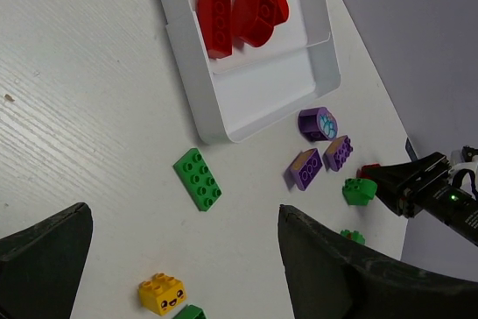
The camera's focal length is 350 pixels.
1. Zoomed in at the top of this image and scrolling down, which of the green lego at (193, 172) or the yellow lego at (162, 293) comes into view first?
the green lego
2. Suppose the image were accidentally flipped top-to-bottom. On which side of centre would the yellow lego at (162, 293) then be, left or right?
left
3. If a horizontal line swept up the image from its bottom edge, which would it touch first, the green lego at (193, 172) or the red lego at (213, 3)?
the green lego
